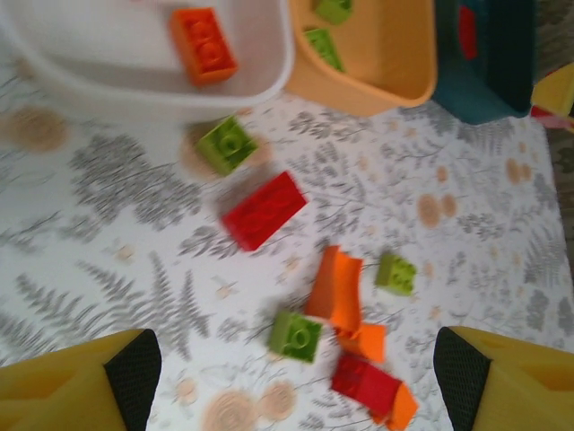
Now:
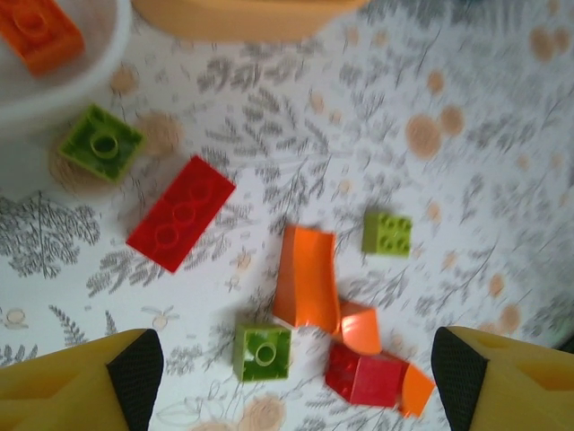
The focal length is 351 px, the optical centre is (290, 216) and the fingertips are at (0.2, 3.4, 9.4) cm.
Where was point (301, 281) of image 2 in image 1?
[336, 289]
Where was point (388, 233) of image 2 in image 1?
[400, 271]
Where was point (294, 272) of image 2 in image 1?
[332, 280]
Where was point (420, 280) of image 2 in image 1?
[412, 322]
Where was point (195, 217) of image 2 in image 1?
[275, 215]
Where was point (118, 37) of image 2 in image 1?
[279, 82]
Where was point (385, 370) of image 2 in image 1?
[383, 382]
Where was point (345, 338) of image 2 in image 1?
[361, 343]
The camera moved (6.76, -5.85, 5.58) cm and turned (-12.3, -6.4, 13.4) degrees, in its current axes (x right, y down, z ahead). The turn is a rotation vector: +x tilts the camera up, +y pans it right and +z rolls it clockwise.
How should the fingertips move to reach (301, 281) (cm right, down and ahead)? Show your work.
Same point in image 1: (336, 289)
Lens distortion: small
With the camera's turn undone = (336, 289) rotated by (12.3, 6.4, -13.4) degrees = (382, 197)
Parallax in y = 197 - 281 = -84 px
Pixels from centre = 197 - 216 = -19 px
Depth = (focal length * move down - pixels from centre * move ahead) / parallax = (351 * (-5.85) - (-19) * 5.58) / (-84) = (-2053.35 - (-106.02)) / (-84) = -1947.33 / (-84) = 23.2 cm
Right of the camera = (x - centre x) * depth / focal length = (301 - 290) * 23.2 / 351 = 0.7 cm
Down from the camera = (y - centre y) * depth / focal length = (281 - 216) * 23.2 / 351 = 4.3 cm
From the fingertips = (right, down, depth) - fingertips = (0.7, 4.3, 23.2) - (0.2, 3.4, 9.4) = (0.5, 0.9, 13.8) cm
Is that point where the fingertips would close? no
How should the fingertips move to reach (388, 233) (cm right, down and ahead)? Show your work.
Same point in image 1: (400, 271)
Lens distortion: small
With the camera's turn undone = (400, 271) rotated by (12.3, 6.4, -13.4) degrees = (446, 164)
Parallax in y = 164 - 233 = -69 px
Pixels from centre = 164 - 216 = -52 px
Depth = (focal length * move down - pixels from centre * move ahead) / parallax = (351 * (-5.85) - (-52) * 5.58) / (-69) = (-2053.35 - (-290.16)) / (-69) = -1763.19 / (-69) = 25.6 cm
Right of the camera = (x - centre x) * depth / focal length = (388 - 290) * 25.6 / 351 = 7.1 cm
Down from the camera = (y - centre y) * depth / focal length = (233 - 216) * 25.6 / 351 = 1.2 cm
From the fingertips = (right, down, depth) - fingertips = (7.1, 1.2, 25.6) - (0.2, 3.4, 9.4) = (6.9, -2.2, 16.2) cm
Is that point where the fingertips would close? no
